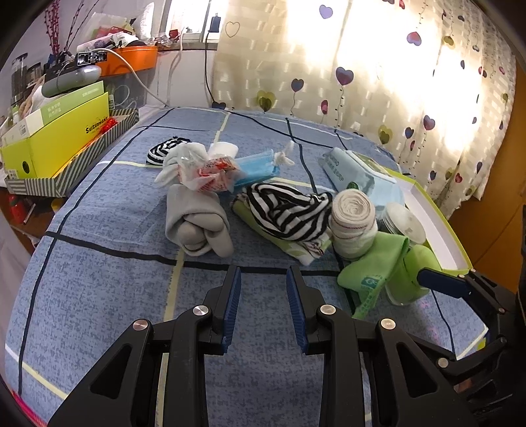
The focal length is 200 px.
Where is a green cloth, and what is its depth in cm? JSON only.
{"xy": [371, 272], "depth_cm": 15.7}
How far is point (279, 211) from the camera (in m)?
0.178
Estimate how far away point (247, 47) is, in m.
0.390
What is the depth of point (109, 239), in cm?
16.6
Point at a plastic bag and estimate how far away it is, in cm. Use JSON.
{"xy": [203, 170], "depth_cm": 18.4}
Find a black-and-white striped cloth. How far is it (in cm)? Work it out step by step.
Pixel: (286, 210)
Edges: (249, 204), (328, 220)
Apparent size = sqrt((328 - 249)^2 + (220 - 204)^2) = 81 px
Real size: about 7.7 cm
Distance = focal length * real size / apparent size = 200 * 7.7 / 81 = 19.0 cm
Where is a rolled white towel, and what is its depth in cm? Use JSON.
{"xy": [353, 220], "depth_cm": 16.6}
